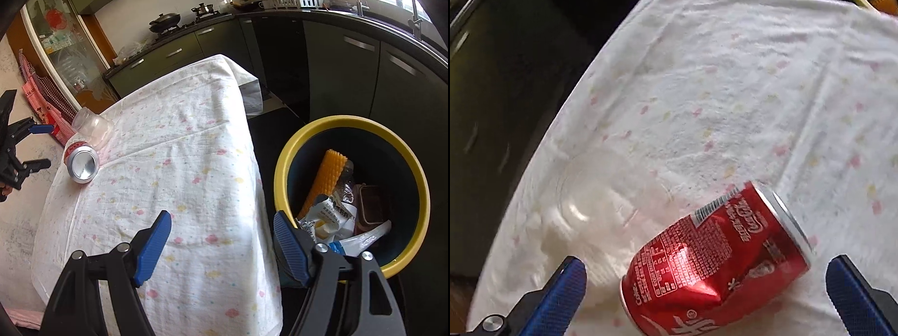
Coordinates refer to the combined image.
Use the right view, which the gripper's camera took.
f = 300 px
what's the real distance the dented red soda can seen at (719,267) to the white crumpled tissue seen at (568,241)
I need it in cm.
13.2 centimetres
Let's figure out how wide the dented red soda can seen at (719,267) is. I need it in cm.
7.3 centimetres
Need the farther of the dented red soda can seen at (719,267) and the white crumpled tissue seen at (568,241) from the camera.
the white crumpled tissue
